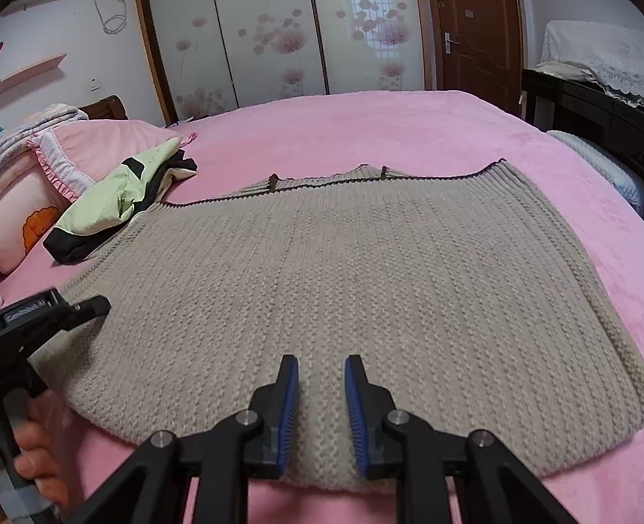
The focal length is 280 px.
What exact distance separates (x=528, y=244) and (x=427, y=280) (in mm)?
105

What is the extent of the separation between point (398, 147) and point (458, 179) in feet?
0.665

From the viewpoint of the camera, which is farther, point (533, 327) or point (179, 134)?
point (179, 134)

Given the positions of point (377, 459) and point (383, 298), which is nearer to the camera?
point (377, 459)

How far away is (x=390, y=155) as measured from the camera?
428 millimetres

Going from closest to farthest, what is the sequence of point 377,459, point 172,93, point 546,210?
1. point 377,459
2. point 546,210
3. point 172,93

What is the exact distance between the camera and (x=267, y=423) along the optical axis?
72 mm

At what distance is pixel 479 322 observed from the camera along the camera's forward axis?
0.153 metres

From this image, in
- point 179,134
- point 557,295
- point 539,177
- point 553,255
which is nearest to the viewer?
point 557,295

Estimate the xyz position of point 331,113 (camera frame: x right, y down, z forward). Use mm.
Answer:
(29, -463, 793)

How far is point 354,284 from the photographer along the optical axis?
19.3 cm

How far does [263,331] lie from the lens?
167 mm

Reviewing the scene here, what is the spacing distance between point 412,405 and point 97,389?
20.7 centimetres

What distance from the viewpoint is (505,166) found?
28.2 cm

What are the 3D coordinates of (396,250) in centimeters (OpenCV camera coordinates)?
(5.9, -1.0, 21.7)

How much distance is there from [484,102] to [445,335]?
112.5cm

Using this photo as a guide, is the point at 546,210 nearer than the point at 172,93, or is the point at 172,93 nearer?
the point at 546,210

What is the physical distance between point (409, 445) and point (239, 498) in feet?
0.146

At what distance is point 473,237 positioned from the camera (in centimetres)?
21.2

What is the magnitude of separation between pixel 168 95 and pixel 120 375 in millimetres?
2599

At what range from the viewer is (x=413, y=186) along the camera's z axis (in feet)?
0.953

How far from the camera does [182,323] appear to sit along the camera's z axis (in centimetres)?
17.9

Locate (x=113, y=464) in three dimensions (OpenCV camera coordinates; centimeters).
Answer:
(-14.1, 13.1, 11.2)
